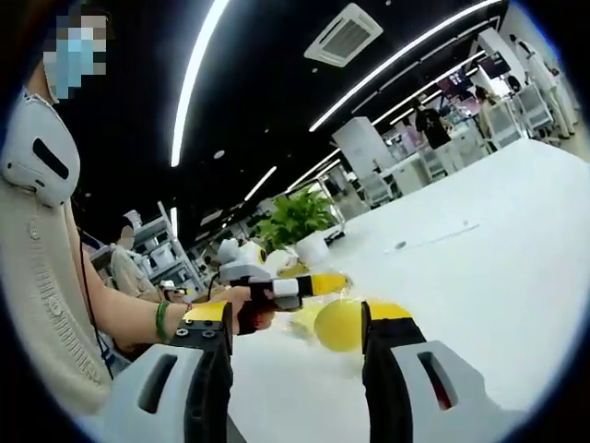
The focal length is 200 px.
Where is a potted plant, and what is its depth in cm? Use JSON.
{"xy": [300, 221], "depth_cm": 84.2}
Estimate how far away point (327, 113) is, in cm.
374.5
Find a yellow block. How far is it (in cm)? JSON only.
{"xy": [338, 324], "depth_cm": 22.2}
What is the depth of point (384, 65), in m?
2.60
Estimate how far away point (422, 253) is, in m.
0.40
